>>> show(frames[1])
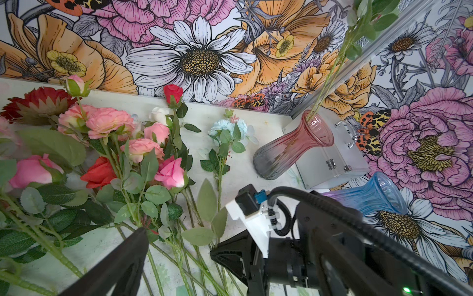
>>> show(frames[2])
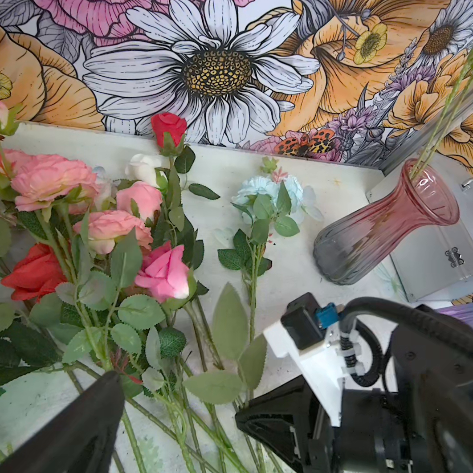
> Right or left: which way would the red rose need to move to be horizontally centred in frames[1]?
right
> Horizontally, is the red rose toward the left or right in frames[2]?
left
